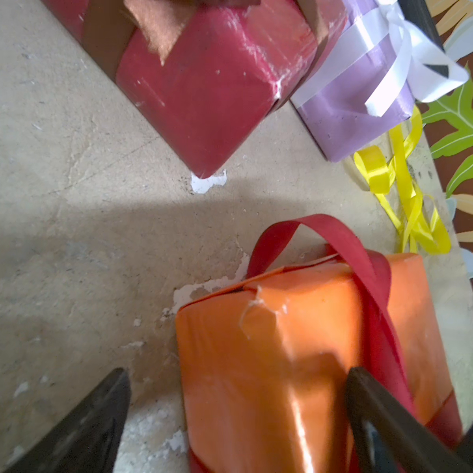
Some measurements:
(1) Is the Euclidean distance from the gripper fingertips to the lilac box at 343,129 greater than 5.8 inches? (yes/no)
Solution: yes
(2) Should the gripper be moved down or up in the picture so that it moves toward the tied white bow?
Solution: up
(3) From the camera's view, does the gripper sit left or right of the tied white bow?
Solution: left
